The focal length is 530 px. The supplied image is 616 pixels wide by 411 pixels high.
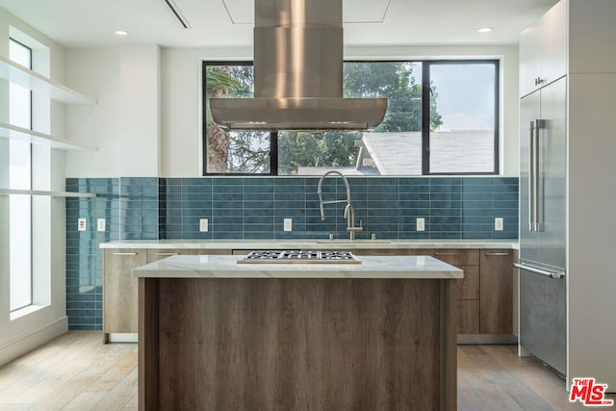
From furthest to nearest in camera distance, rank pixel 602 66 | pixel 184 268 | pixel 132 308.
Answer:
pixel 132 308 > pixel 602 66 > pixel 184 268

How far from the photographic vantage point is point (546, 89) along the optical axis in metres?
3.75

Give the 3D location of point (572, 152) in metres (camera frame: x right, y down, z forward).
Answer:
(1.70, -0.34, 3.43)

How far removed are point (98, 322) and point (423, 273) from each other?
3.65 m

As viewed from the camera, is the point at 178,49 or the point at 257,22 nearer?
the point at 257,22

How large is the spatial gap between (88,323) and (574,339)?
4.16 meters

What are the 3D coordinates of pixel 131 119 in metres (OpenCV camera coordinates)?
(-1.65, -0.80, 4.96)

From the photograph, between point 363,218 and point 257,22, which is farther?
point 363,218

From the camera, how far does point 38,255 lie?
4.77 m

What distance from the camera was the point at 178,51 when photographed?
5.08 m

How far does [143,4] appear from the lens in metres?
3.93

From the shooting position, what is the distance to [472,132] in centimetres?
511

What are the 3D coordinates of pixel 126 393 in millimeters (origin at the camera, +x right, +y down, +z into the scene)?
(-1164, 1204, 3406)

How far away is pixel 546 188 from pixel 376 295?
1.72 metres

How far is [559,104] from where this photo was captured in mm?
3539

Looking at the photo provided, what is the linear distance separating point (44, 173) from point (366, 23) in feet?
10.3

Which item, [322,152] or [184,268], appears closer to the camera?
[184,268]

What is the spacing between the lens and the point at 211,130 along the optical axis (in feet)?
16.9

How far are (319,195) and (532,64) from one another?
2131 millimetres

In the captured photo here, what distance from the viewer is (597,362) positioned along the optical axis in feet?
11.2

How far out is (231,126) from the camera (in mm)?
3154

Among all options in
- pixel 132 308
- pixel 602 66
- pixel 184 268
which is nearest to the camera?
pixel 184 268

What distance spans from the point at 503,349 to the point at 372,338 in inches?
85.6
